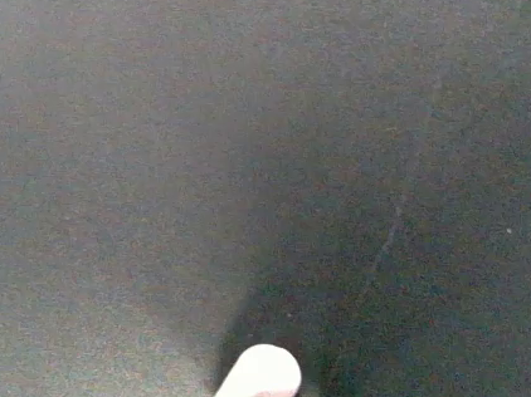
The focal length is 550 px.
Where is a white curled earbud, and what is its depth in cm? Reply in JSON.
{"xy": [261, 386], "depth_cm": 11.2}
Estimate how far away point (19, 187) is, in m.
0.136
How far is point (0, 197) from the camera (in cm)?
13.8
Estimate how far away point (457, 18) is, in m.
0.107
